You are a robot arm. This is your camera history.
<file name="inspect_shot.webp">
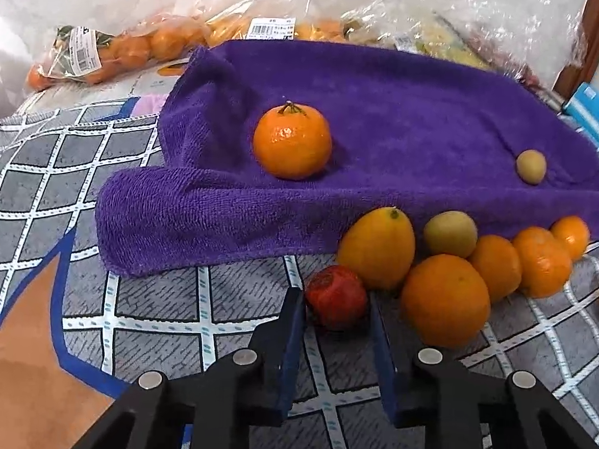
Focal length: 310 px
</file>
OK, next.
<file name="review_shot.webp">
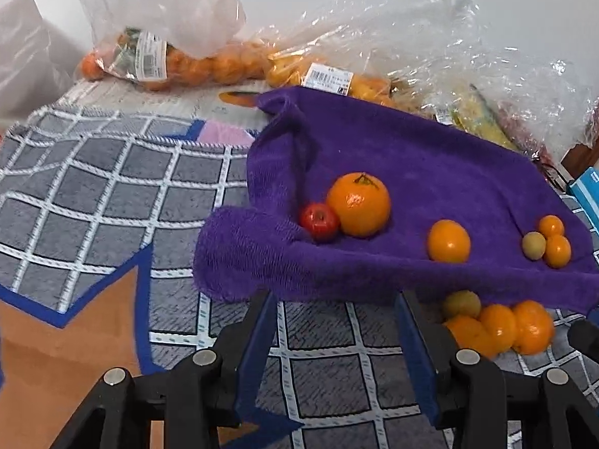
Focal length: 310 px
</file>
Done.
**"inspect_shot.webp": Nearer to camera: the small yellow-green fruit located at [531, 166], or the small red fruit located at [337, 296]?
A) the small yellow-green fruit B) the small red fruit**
B) the small red fruit

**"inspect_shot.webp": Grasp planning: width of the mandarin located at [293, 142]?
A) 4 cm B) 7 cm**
A) 4 cm

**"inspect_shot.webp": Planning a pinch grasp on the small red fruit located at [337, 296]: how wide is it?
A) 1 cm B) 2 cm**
B) 2 cm

